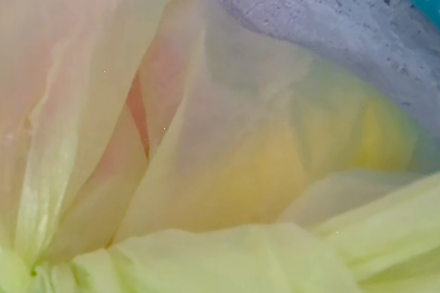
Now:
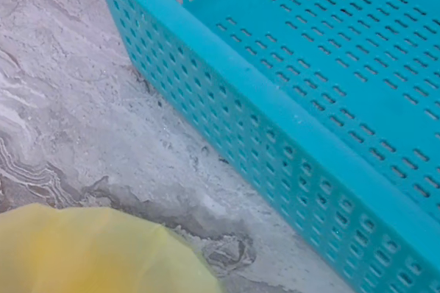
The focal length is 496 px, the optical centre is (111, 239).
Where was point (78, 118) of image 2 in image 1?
[258, 24]
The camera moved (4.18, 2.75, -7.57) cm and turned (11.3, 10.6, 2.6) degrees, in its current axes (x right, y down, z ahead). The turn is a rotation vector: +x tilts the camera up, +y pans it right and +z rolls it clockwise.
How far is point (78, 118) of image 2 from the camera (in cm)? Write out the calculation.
In image 1: (258, 24)
Lens distortion: small, but non-square pixels can throw off triangulation
Estimated depth ≈ 32.7 cm
